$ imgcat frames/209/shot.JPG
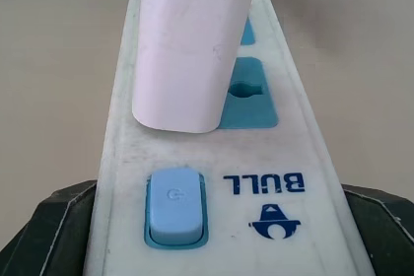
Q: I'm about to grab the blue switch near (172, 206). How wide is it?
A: 1.2 centimeters
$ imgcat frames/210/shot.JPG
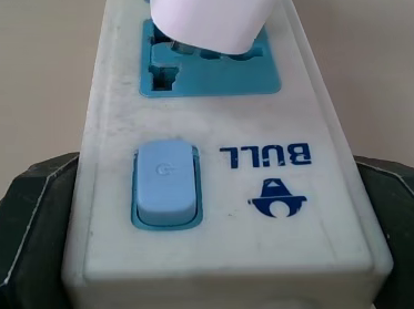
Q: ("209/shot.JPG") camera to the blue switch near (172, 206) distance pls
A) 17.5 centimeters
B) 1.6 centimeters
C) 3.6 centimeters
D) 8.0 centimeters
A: D
